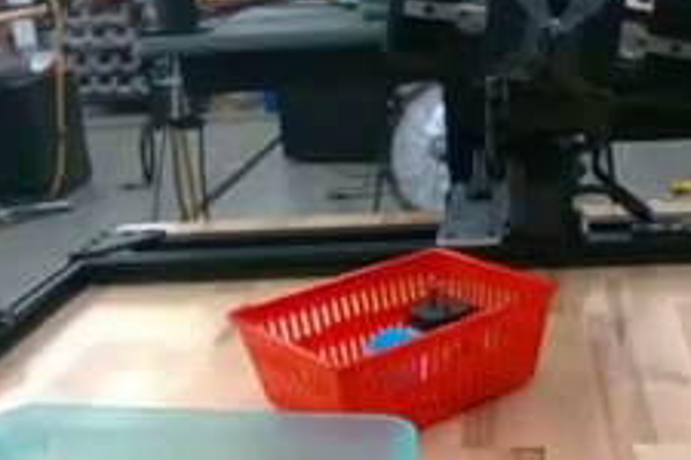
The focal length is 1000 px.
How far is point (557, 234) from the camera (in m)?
0.720
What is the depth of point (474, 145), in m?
0.752
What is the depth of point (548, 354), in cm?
58.4
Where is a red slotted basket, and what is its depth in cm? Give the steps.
Location: (416, 381)
Edges: (265, 387), (547, 300)
Size in the image = sqrt((547 - 265)^2 + (387 - 300)^2) = 295 px
Real size: about 15.6 cm
Distance from the camera = focal length * real size / size in the image = 1000 * 15.6 / 295 = 52.9 cm
